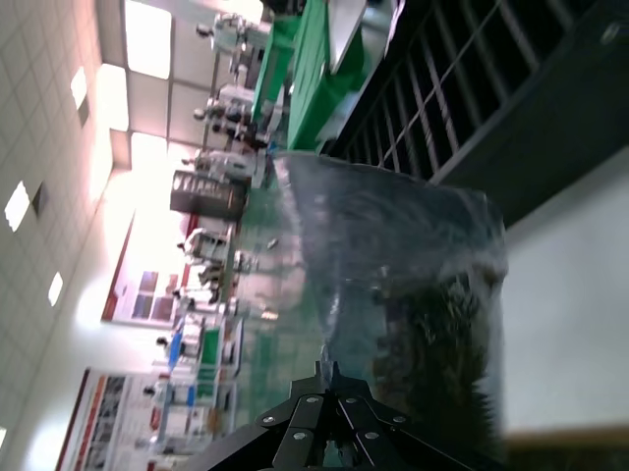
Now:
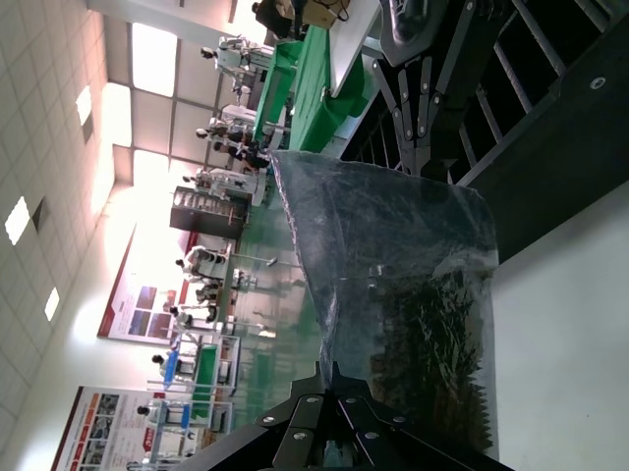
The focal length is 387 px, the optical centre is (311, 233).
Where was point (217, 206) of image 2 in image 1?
[217, 189]
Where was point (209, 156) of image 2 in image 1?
[207, 138]
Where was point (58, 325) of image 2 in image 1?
[62, 309]
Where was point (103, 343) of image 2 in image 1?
[107, 327]
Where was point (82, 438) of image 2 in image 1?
[90, 418]
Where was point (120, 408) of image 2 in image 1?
[126, 389]
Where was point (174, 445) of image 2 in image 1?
[180, 424]
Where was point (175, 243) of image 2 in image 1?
[176, 227]
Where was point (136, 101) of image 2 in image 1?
[131, 83]
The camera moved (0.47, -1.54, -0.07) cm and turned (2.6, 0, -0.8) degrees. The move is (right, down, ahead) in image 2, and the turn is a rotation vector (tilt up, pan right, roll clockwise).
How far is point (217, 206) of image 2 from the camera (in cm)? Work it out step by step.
Same point in image 1: (217, 189)
Lens distortion: small
Corrected for the turn = (217, 189) rotated by (-2.6, 0, 0.8) degrees = (218, 205)
Shift in x = 218 - 217 = 1 px, too small to triangulate
Depth by eye ~ 834.5 cm
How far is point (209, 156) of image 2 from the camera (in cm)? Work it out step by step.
Same point in image 1: (207, 138)
Lens distortion: small
Corrected for the turn = (207, 138) rotated by (-2.6, 0, 0.8) degrees = (209, 155)
Shift in y = 155 - 156 = -1 px, too small to triangulate
Depth by eye ~ 861.8 cm
